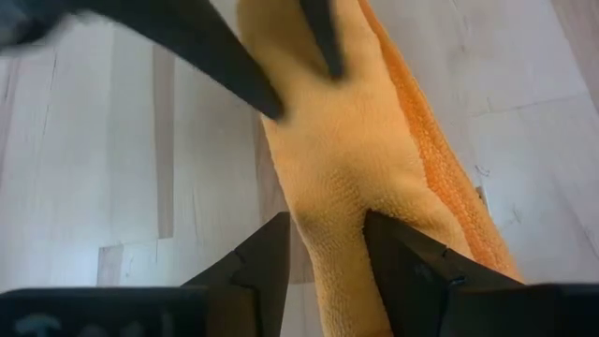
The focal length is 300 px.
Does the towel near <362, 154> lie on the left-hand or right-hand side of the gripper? Hmm, right.
